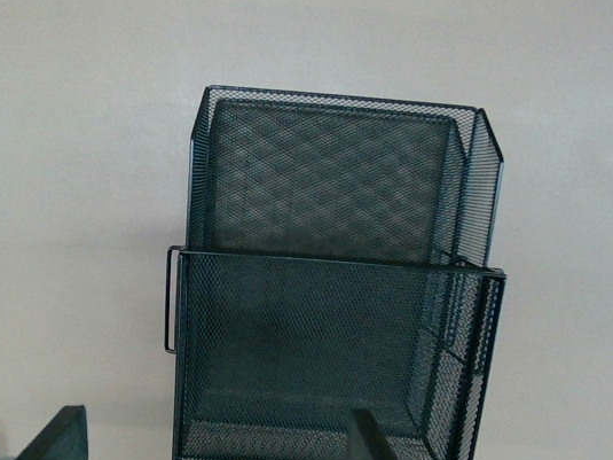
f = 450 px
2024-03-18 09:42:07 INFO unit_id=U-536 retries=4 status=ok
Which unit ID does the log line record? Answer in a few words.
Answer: Unit ID U-536
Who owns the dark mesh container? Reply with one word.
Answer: Unknown
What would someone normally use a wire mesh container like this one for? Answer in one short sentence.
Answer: It is normally used to store and organize small items or papers.
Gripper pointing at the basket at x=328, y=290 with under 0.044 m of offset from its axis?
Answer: No.
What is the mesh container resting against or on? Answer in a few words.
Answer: A plain, pale surface
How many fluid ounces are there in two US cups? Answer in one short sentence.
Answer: Two US cups hold 16 US fluid ounces.
